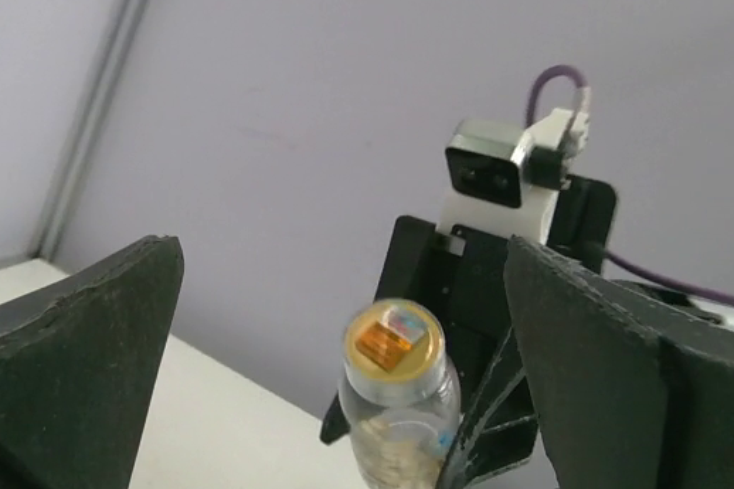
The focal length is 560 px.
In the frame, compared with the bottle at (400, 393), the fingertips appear higher.
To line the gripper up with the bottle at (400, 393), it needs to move 2 centimetres to the right.
